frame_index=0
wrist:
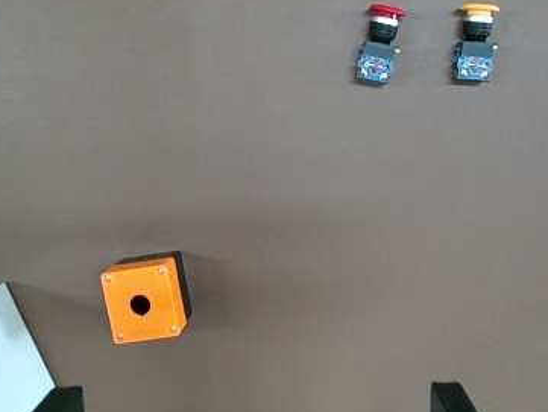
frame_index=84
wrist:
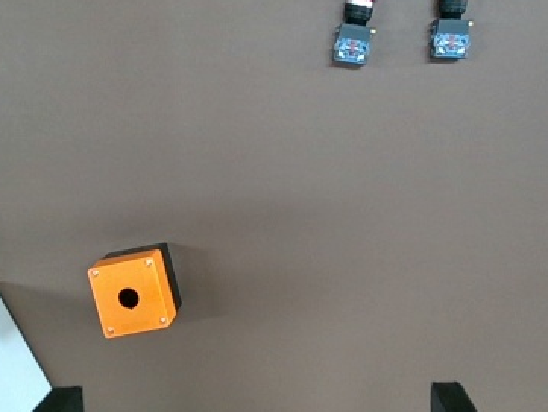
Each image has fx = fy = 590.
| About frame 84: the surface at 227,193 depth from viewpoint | 658 mm. |
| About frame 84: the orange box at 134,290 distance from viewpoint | 623 mm. |
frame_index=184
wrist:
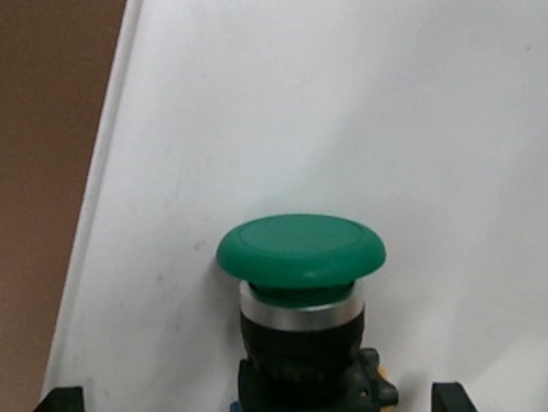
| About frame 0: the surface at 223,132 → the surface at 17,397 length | 353 mm. |
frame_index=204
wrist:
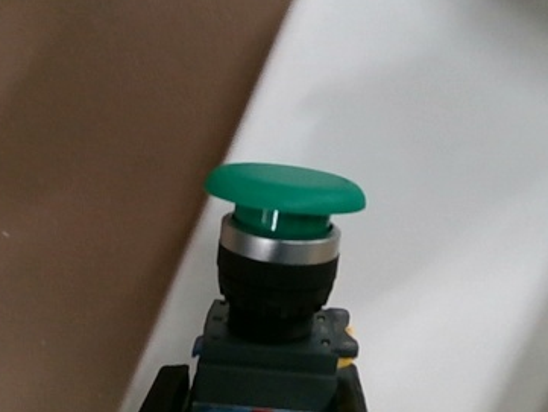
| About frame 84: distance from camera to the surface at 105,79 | 641 mm. |
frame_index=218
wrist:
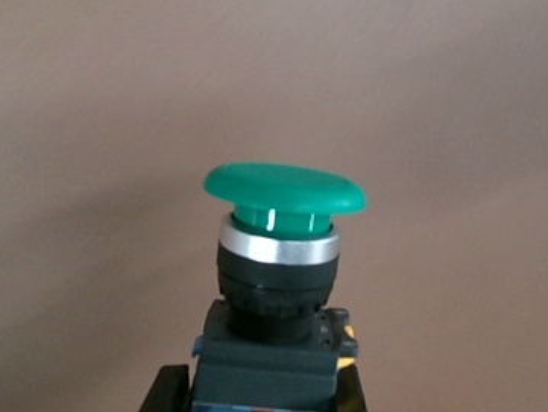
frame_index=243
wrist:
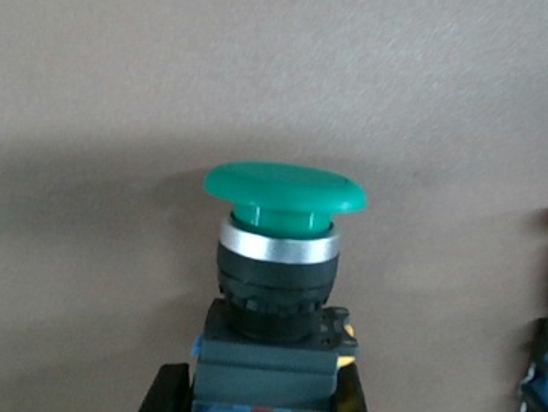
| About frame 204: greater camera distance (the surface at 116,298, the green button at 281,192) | The surface at 116,298. |
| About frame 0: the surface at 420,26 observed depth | 608 mm. |
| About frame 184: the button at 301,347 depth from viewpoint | 127 mm. |
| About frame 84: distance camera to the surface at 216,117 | 642 mm. |
